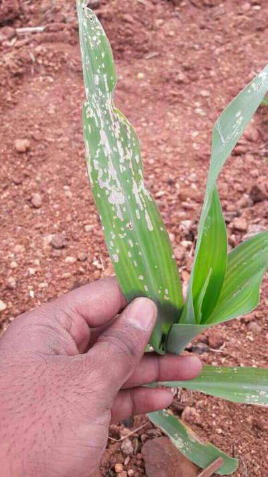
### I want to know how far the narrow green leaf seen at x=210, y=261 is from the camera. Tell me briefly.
The z-distance from the camera to the narrow green leaf seen at x=210, y=261 is 53.2 cm.

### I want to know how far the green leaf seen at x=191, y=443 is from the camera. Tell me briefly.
The z-distance from the camera to the green leaf seen at x=191, y=443 is 59.0 cm.

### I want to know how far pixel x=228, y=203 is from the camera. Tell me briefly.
The z-distance from the camera to pixel x=228, y=203 is 78.0 cm.

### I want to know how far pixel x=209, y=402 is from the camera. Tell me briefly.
The z-distance from the camera to pixel x=209, y=402 is 63.9 cm.

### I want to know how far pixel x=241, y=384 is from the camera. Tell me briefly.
The z-distance from the camera to pixel x=241, y=384 is 54.6 cm.

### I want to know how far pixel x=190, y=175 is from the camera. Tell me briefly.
The z-distance from the camera to pixel x=190, y=175 is 80.5 cm.

